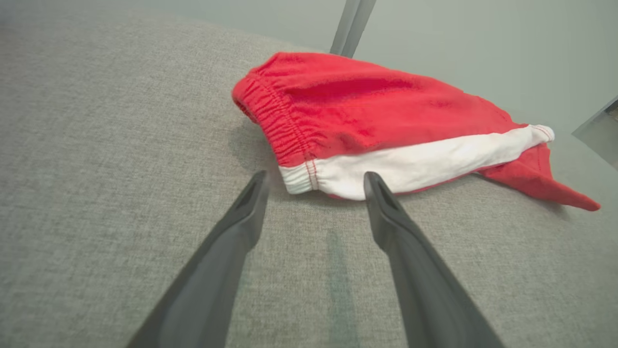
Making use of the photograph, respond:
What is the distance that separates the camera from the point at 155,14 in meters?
0.26

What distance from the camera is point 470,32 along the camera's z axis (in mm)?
604

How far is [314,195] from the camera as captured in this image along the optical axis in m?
0.14

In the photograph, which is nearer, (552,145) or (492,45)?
(552,145)

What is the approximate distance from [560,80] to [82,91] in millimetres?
1138

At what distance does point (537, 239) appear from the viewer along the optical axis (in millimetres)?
176

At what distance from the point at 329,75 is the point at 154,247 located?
0.13 metres

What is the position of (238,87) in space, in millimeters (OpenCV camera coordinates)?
(-38, -43, 128)

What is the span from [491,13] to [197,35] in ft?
2.34

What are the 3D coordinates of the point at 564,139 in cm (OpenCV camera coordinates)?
(45.1, -4.8, 39.3)

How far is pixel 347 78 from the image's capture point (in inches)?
5.63

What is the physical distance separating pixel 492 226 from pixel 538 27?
0.77 metres

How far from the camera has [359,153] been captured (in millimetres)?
135

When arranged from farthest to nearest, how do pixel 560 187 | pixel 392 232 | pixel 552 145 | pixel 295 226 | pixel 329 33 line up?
pixel 329 33, pixel 552 145, pixel 560 187, pixel 295 226, pixel 392 232

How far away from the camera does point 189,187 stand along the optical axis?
0.411 feet

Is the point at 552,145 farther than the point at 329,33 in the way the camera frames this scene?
No

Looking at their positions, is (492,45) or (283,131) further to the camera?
(492,45)

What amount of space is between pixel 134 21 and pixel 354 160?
0.27 m

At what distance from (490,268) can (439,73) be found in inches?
27.24

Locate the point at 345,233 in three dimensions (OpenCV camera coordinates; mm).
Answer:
(21, 38, 133)

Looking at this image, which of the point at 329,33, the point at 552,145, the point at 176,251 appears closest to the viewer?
the point at 176,251

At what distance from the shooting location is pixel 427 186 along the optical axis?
16.1cm

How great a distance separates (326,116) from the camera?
0.443 ft
